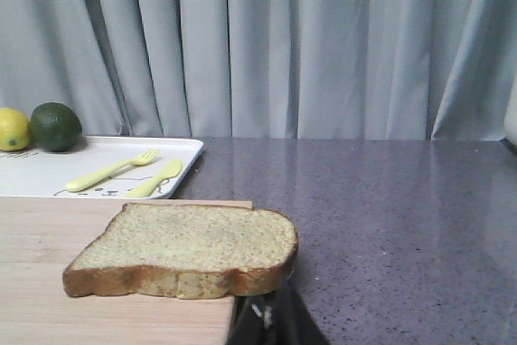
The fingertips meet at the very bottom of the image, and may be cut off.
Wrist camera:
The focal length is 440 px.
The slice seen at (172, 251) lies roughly 7.7 in from the fingertips.
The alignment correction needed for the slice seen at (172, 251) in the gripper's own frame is 2.7 in left and 2.4 in down.
